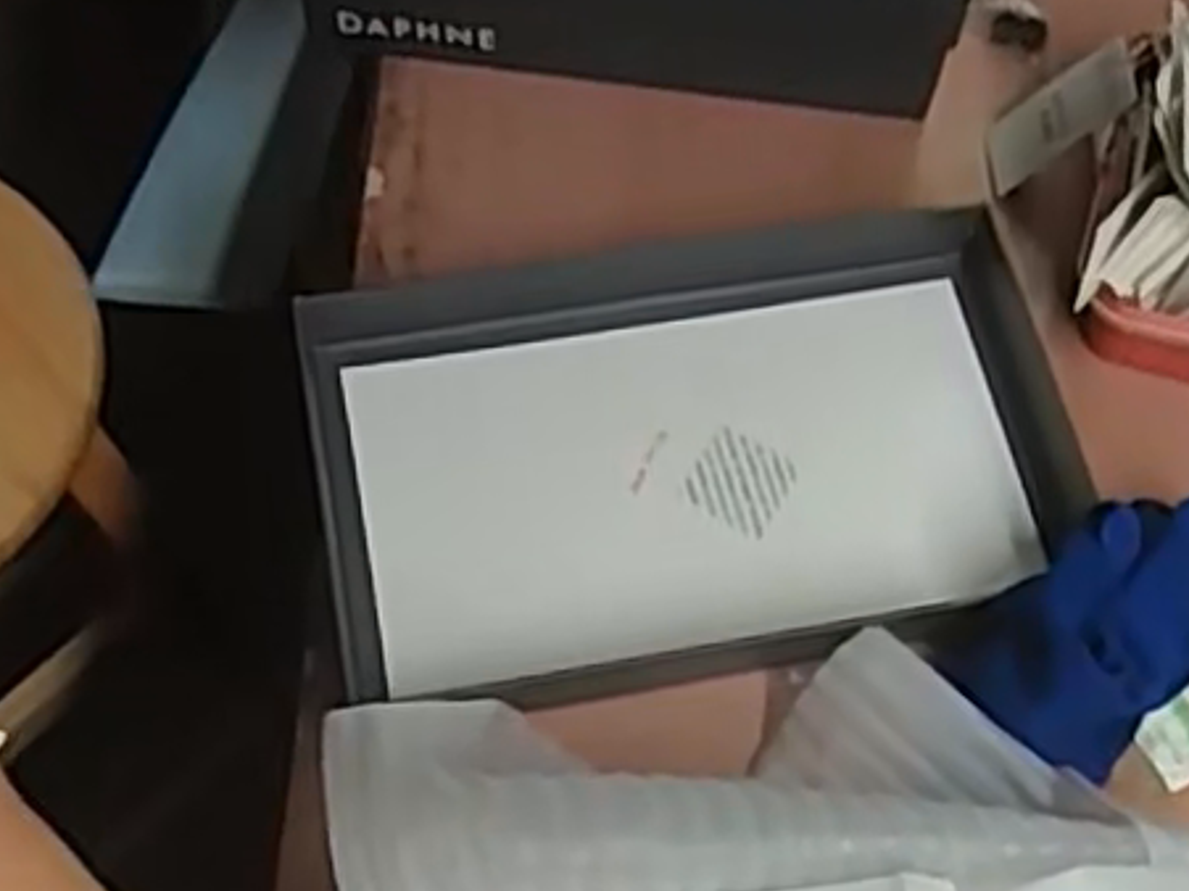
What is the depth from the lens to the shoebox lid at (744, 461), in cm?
70.0
